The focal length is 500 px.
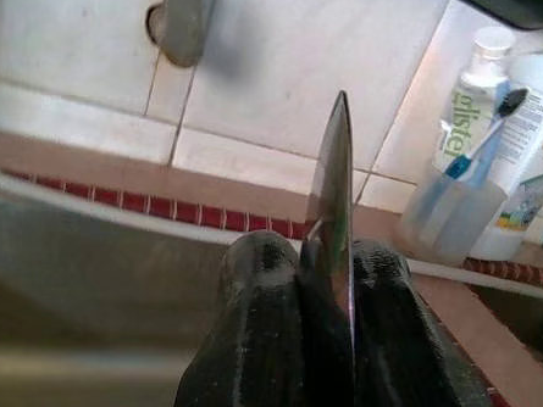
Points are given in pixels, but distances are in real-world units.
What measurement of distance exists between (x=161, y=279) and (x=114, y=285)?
3.4 cm

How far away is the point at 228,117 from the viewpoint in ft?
1.35

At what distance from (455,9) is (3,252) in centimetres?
40.3

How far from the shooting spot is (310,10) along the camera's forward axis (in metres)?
0.39

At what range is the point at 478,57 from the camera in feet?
1.15

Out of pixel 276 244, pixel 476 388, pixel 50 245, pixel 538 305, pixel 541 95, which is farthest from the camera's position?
pixel 538 305

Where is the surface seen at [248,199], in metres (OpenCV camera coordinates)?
(-0.019, -0.003, 0.408)

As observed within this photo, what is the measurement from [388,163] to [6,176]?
327 millimetres

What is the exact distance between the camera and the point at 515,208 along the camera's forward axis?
447mm

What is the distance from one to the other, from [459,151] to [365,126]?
9.7 cm

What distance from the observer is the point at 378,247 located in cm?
8.2

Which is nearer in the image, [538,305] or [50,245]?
[50,245]

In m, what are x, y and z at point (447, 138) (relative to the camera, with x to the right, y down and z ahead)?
(0.141, -0.052, 0.391)

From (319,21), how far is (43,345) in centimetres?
32.6

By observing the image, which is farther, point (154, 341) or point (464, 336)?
point (154, 341)

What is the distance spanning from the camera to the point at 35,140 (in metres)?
0.37

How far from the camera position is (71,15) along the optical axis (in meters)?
0.35

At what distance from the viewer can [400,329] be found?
0.06 m

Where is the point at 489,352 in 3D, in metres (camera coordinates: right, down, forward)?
(0.150, 0.103, 0.327)

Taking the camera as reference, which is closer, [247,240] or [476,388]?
[476,388]

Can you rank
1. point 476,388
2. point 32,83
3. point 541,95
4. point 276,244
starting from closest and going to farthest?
point 476,388
point 276,244
point 32,83
point 541,95

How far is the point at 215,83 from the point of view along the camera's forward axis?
0.40m

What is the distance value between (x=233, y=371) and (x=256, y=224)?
31.7 cm
